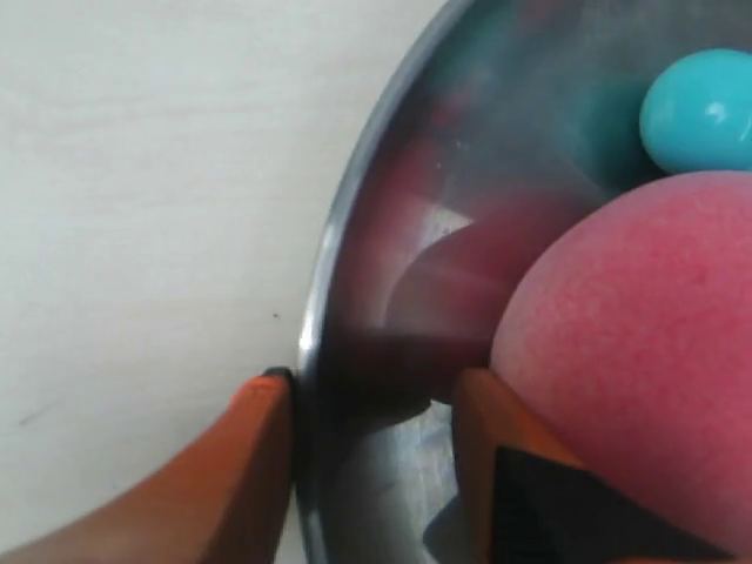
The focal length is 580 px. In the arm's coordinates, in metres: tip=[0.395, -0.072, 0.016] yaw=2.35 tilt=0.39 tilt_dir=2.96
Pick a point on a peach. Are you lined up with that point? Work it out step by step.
Peach: pixel (635, 353)
Where the gripper would land: (361, 386)
Offset right in the picture ~ 0.036 m
Offset up in the picture ~ 0.018 m
Picture right, in the arm's axes = (cos(yaw), sin(yaw)) = (cos(2.35), sin(2.35)) = (-0.703, 0.711)
Picture up, in the arm's axes = (-sin(yaw), cos(yaw)) = (-0.711, -0.703)
Move = offset right * picture right + offset up * picture up = 0.036 * (-0.703, 0.711) + 0.018 * (-0.711, -0.703) = (-0.038, 0.013) m
New position = tip + move = (0.395, -0.072) + (-0.038, 0.013) = (0.357, -0.059) m
Length of the move = sqrt((-0.038)**2 + 0.013**2) = 0.040 m
Lined up (within 0.02 m)? 0.040 >= 0.02, so no
